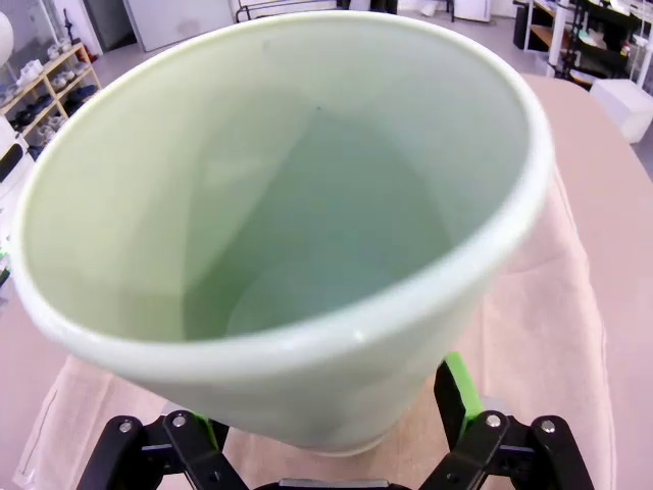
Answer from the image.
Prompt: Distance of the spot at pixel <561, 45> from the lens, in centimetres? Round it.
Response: I'd say 182 cm.

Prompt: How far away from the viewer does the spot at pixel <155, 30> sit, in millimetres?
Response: Depth: 3110 mm.

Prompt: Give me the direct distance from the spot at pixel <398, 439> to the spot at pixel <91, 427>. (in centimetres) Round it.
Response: roughly 18 cm

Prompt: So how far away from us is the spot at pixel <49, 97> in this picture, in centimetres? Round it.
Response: I'd say 203 cm.

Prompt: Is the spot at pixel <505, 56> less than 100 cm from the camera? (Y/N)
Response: N

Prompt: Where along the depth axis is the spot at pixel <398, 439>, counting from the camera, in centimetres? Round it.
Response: That's 16 cm.

